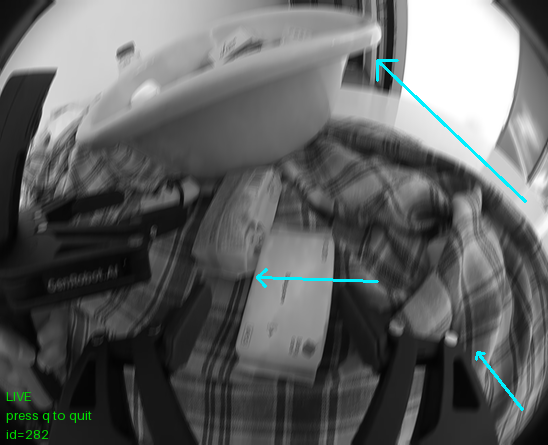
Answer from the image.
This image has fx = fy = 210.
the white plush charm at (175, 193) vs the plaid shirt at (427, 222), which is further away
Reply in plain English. It's the white plush charm.
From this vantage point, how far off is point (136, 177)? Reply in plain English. Somewhere near 21.5 centimeters.
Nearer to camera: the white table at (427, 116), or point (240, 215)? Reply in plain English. Pretty sure it's point (240, 215).
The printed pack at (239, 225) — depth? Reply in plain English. 12.4 centimeters, roughly.
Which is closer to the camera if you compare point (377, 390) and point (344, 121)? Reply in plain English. Closer: point (377, 390)
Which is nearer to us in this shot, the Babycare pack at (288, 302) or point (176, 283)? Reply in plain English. The Babycare pack at (288, 302) is closer to the camera.
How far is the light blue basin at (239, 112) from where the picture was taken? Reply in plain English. The depth is 10.2 centimeters.
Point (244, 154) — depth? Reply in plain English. Roughly 14.7 centimeters.
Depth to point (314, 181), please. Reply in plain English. Around 16.4 centimeters.
